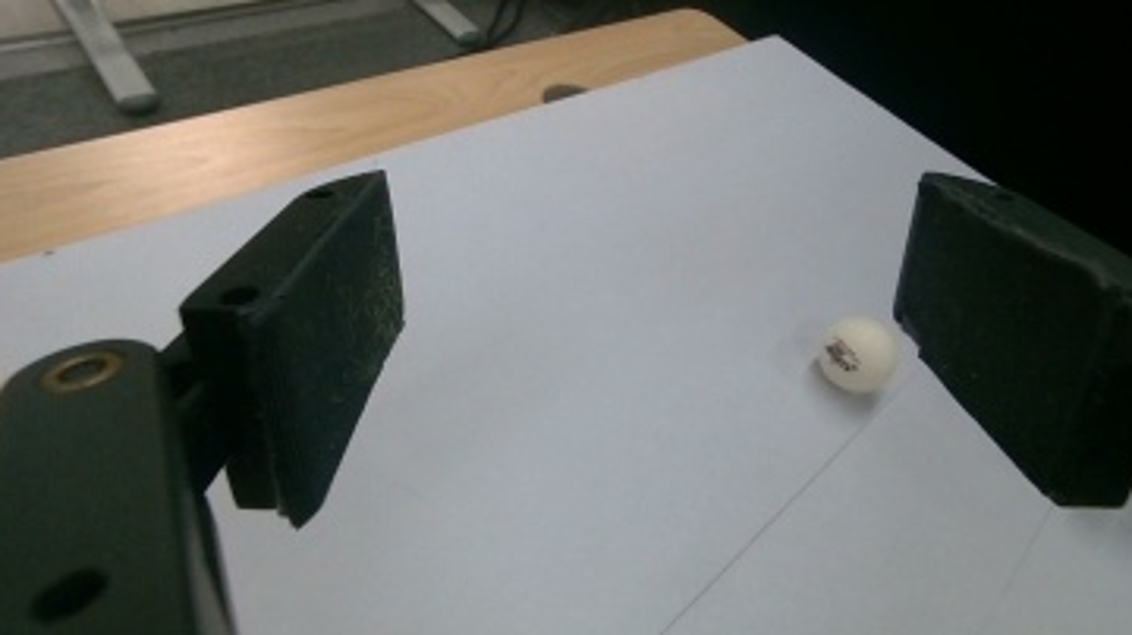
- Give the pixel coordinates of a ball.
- column 856, row 356
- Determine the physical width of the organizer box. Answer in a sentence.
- I can't find the organizer box in this picture.
